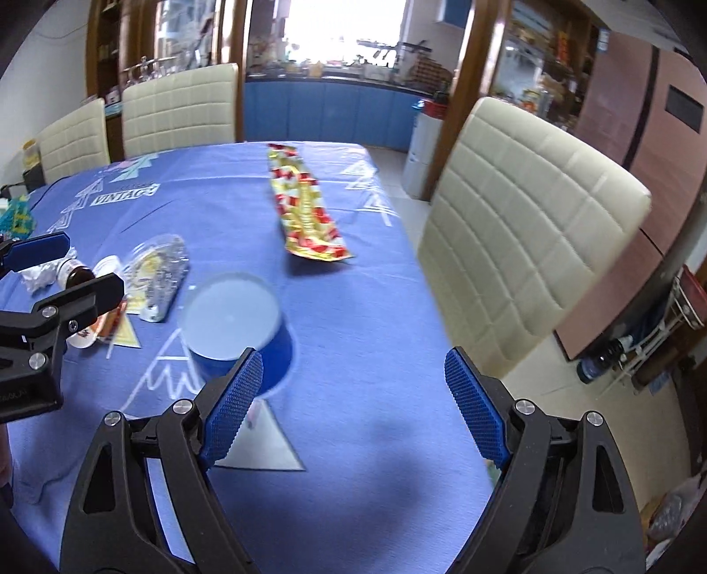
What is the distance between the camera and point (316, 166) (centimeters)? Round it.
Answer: Roughly 44 centimeters.
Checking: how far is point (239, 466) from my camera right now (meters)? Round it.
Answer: Roughly 0.14 meters.
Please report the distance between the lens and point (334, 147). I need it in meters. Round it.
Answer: Roughly 0.53 meters.
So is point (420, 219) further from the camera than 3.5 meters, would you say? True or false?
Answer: False.
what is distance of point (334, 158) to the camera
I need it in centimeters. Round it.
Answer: Roughly 48 centimeters.
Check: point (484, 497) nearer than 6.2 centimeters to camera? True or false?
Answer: False.
